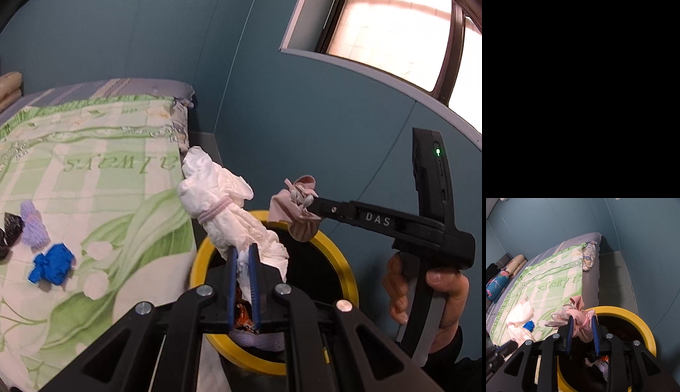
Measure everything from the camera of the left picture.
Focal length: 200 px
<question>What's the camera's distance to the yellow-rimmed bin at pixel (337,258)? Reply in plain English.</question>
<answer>12.6 in.</answer>
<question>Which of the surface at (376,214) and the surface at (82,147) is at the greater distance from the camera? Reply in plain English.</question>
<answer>I'd go with the surface at (82,147).</answer>
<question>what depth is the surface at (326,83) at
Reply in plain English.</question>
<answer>18.6 in.</answer>
